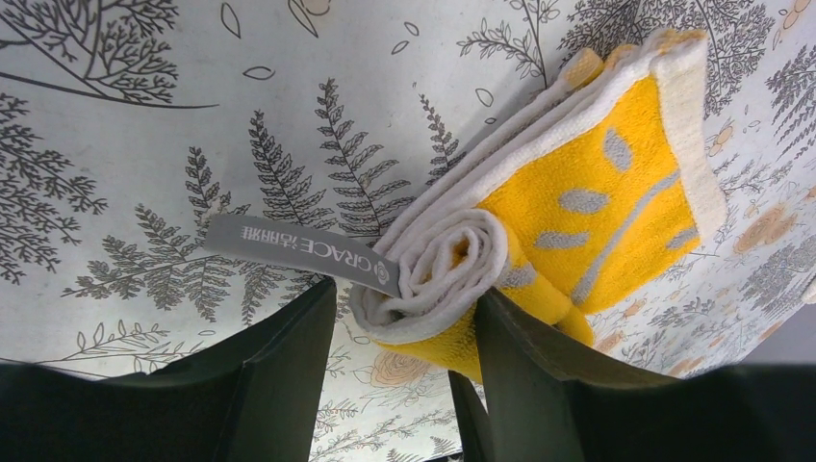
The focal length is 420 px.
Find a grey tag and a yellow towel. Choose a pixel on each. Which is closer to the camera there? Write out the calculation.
Grey tag: at (265, 241), depth ≈ 11.5 cm
Yellow towel: at (579, 201), depth ≈ 14.6 cm
Comparison: 11.5 < 14.6
Closer to the camera: grey tag
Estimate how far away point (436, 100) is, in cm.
12.3
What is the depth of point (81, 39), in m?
0.080
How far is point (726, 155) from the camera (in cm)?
21.8
